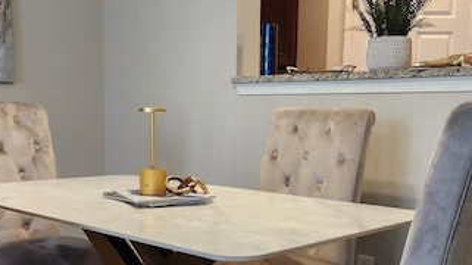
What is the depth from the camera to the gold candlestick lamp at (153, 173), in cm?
169.2
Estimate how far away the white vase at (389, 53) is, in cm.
227.3
